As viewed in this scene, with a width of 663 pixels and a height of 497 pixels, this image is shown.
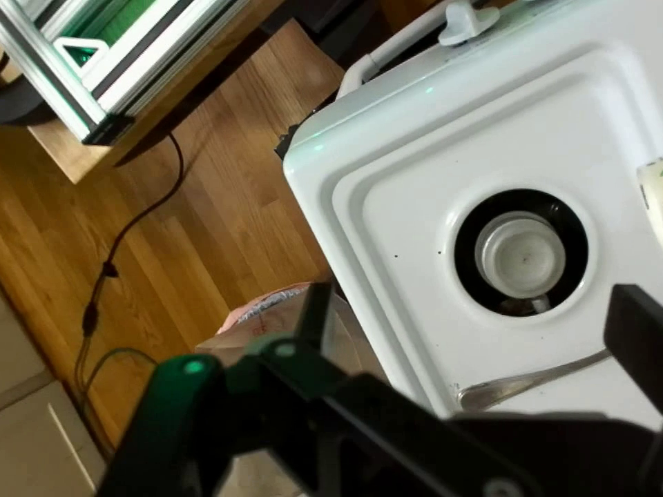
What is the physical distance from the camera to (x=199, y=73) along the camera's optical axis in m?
0.515

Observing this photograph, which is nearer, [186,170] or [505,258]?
[505,258]

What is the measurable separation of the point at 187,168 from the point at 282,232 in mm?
331

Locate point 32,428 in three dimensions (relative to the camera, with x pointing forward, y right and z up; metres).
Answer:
(1.590, -0.885, -0.537)

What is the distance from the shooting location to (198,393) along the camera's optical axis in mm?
102

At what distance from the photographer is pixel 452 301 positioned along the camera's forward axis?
0.407 metres

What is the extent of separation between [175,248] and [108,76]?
112.3 cm

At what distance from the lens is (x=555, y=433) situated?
89 mm

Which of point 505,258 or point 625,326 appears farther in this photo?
point 505,258

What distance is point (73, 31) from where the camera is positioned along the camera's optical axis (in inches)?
18.62

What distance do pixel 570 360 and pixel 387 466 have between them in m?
0.368

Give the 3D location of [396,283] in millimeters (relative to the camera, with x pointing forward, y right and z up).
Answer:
(413, 53, -29)

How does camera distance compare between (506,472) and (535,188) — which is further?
(535,188)

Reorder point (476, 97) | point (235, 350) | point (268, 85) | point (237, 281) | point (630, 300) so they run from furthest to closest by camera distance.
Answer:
point (237, 281) → point (268, 85) → point (235, 350) → point (476, 97) → point (630, 300)

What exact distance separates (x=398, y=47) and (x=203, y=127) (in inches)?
41.07

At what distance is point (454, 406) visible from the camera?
0.418 m

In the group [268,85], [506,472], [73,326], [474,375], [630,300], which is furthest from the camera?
[73,326]

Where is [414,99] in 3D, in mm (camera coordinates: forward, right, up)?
(377, 63, 112)

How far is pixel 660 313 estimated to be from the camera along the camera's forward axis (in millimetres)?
128

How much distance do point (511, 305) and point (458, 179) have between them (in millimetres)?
109

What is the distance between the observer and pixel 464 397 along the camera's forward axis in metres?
0.412

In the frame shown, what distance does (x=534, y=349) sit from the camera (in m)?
0.398

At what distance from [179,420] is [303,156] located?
32.0 centimetres
